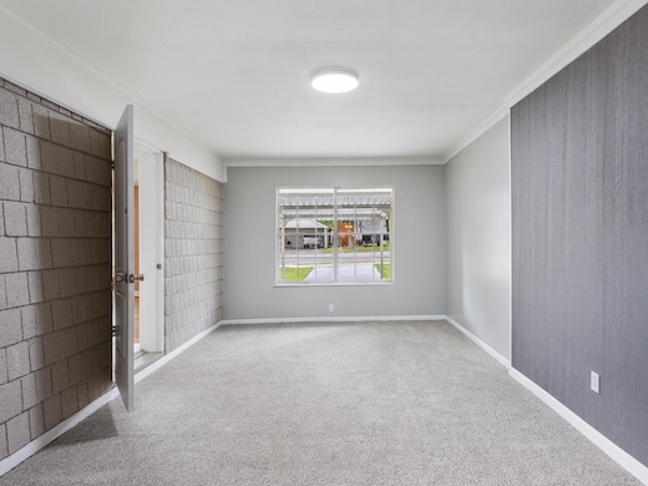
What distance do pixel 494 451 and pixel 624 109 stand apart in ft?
6.47

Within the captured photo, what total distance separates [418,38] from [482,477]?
8.06ft

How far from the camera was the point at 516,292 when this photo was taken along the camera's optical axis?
3365mm

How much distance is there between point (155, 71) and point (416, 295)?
437 cm

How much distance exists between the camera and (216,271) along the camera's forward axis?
5614 mm

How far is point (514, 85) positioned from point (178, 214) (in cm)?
342

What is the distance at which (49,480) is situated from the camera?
2124 millimetres

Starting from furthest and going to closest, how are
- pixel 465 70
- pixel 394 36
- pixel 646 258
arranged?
pixel 465 70
pixel 394 36
pixel 646 258

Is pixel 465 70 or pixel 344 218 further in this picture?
pixel 344 218

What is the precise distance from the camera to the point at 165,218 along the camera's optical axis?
4095 mm

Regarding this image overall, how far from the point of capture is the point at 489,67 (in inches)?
111

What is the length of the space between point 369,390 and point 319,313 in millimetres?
2799

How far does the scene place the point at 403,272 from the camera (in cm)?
591

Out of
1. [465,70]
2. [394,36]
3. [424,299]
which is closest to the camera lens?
[394,36]

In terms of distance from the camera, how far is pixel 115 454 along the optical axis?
2.36m

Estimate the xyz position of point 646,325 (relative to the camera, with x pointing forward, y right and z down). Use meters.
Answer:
(1.87, 1.56, 0.40)

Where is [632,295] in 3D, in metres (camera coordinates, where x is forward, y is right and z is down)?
(1.96, 1.56, 0.27)

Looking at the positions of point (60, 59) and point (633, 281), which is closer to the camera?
point (633, 281)

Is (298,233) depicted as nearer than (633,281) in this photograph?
No

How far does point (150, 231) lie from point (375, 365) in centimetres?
253

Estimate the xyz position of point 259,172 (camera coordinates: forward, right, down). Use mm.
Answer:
(5944, -916, -1020)

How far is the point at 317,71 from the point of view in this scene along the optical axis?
9.41 feet

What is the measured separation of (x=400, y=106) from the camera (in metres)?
3.61
